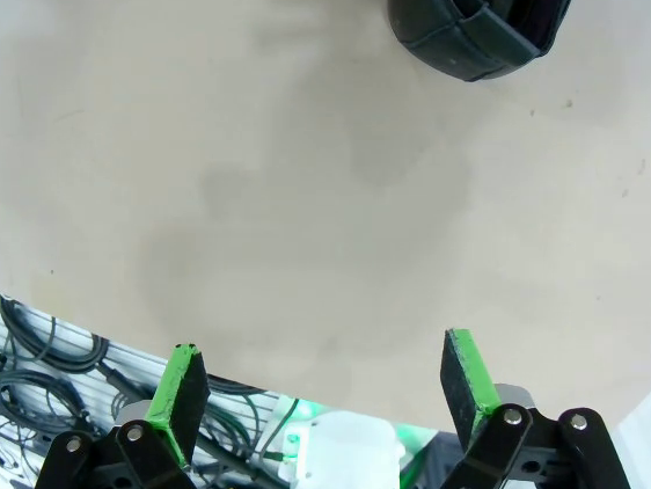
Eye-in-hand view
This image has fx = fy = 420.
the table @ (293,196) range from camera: 25 centimetres
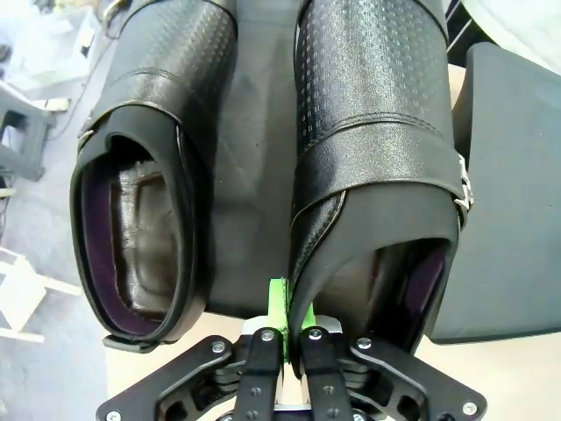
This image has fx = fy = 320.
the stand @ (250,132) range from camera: 21 centimetres
